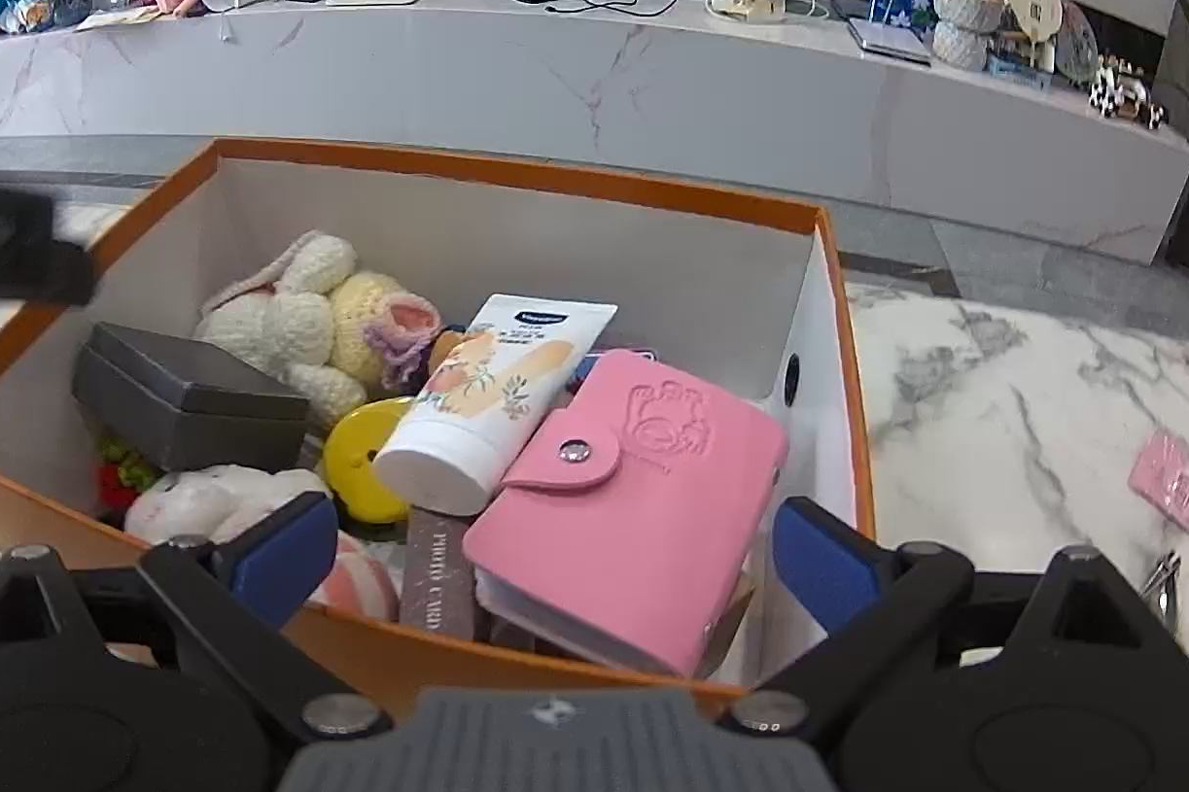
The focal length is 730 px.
estimated width of the pink wallet - 3.0 inches
closest to lens, the pink packet at (1166, 474) or the pink wallet - The pink wallet
point-to-point distance the pink wallet at (610, 545)–the pink packet at (1166, 474) - 14.2 inches
